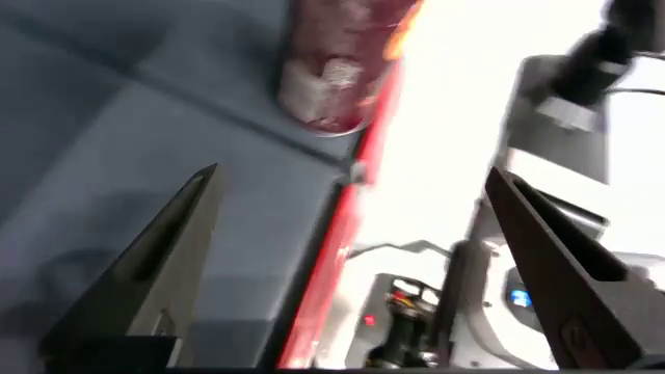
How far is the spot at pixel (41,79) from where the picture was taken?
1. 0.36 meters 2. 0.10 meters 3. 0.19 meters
3
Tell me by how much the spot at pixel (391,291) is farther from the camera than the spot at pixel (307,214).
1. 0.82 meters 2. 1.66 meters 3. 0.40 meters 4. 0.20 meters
1
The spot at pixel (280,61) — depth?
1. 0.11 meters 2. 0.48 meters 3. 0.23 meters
3
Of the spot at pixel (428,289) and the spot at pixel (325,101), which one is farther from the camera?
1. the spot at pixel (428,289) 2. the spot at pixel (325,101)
1
